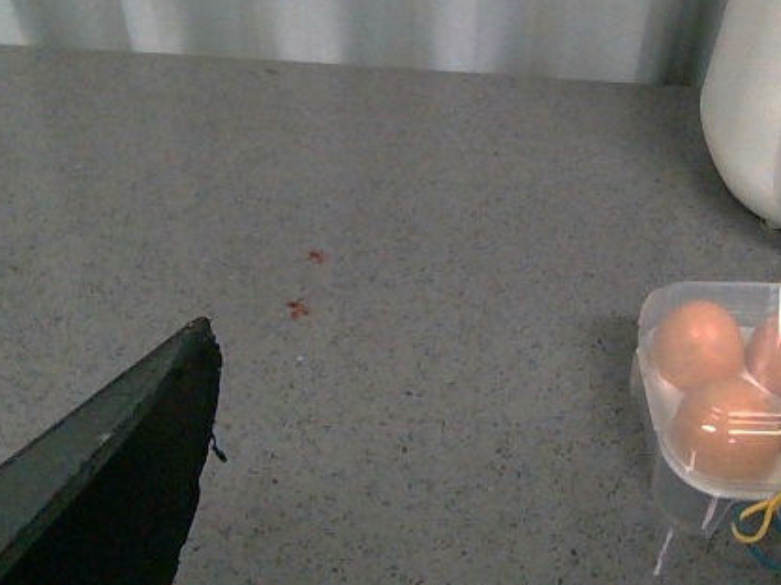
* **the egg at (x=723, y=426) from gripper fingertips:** 9 inches
